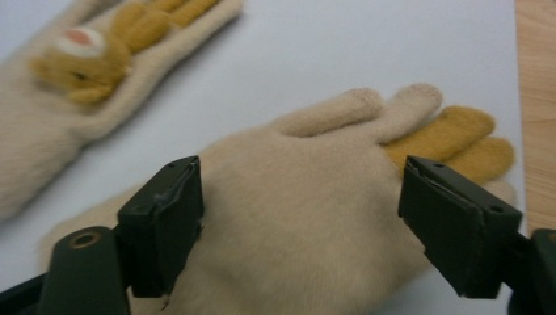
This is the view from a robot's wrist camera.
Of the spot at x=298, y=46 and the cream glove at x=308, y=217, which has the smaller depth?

The cream glove at x=308, y=217

